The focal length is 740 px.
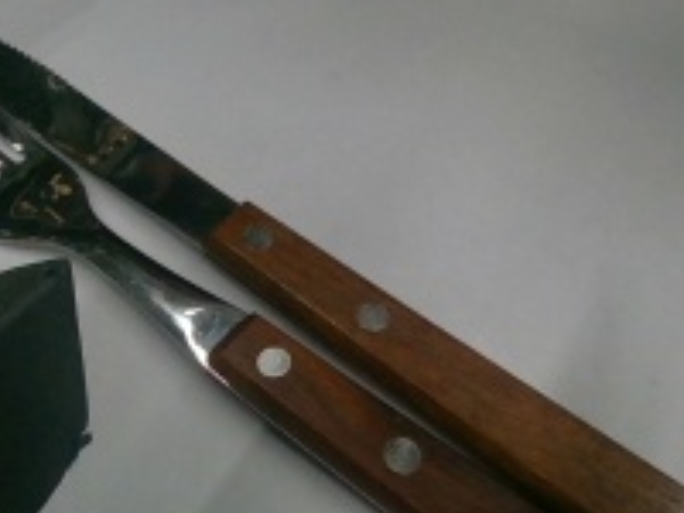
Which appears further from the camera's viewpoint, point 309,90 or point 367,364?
point 309,90

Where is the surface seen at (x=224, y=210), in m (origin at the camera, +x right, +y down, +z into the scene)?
(-0.024, -0.009, 0.151)

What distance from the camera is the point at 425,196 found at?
0.16 m

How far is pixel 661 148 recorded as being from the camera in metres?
0.18

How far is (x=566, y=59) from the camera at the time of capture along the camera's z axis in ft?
0.63

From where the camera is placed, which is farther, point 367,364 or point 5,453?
point 367,364

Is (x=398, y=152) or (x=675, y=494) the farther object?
(x=398, y=152)

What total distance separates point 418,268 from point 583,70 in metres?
0.08

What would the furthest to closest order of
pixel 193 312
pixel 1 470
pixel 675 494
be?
pixel 193 312, pixel 675 494, pixel 1 470

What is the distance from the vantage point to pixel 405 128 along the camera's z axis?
0.573 feet

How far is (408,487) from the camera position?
116 millimetres

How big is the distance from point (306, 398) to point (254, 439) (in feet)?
0.04

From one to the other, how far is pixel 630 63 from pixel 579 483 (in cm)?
12.4

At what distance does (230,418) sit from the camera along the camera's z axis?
0.430 ft

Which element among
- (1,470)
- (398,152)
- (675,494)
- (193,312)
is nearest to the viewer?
(1,470)

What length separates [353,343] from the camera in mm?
131

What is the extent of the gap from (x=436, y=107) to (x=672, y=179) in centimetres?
5.8

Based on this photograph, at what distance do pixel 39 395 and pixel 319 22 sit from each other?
14.2cm

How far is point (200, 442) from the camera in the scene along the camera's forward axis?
128 millimetres

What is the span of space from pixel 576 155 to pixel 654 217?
0.02 m

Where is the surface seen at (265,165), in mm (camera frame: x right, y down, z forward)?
(-17, -20, 165)

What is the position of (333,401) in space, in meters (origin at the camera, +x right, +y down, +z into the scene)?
(-0.001, 0.024, 0.124)

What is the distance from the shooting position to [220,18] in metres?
0.19
